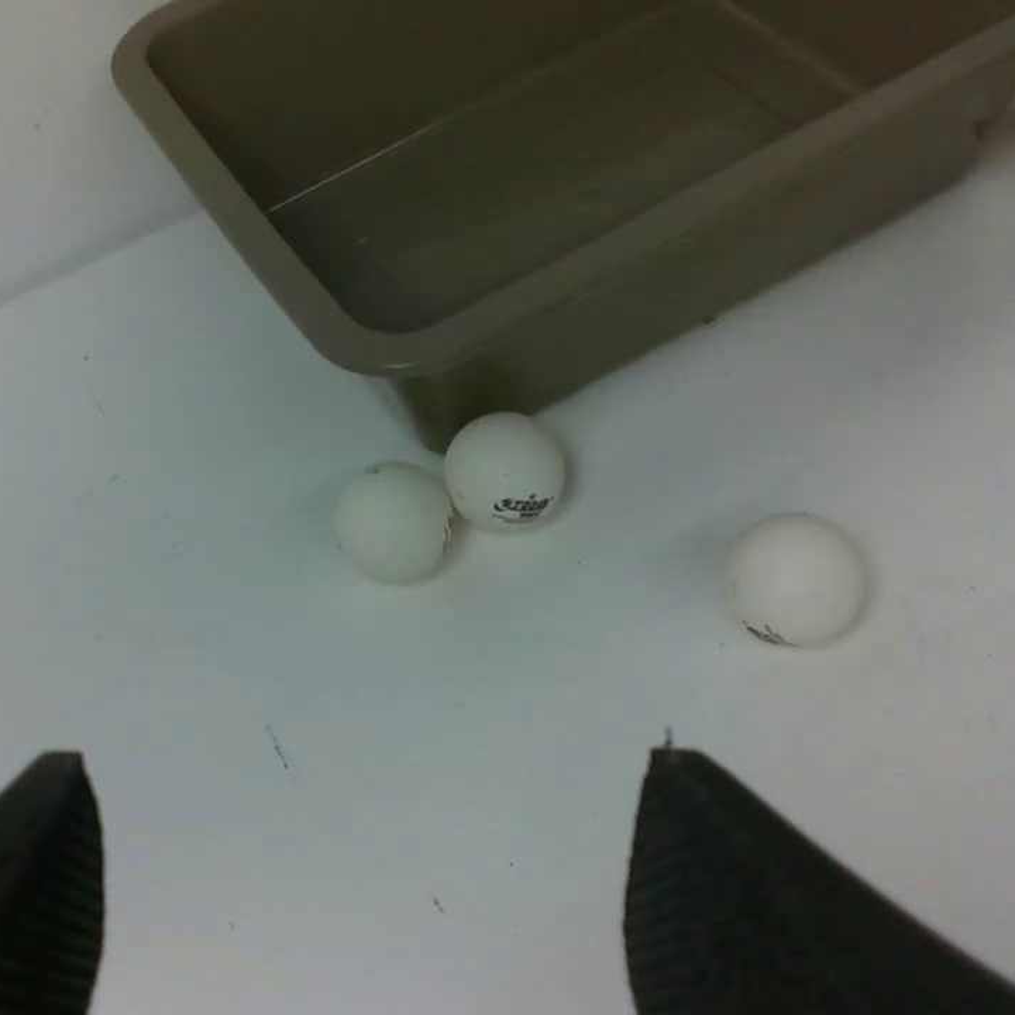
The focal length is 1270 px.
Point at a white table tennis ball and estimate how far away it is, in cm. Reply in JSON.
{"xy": [502, 463], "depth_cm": 40.2}
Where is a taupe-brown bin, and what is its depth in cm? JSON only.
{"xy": [508, 181], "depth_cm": 53.6}
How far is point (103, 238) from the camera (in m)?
0.55
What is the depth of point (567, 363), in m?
0.42
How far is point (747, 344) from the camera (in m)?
0.46
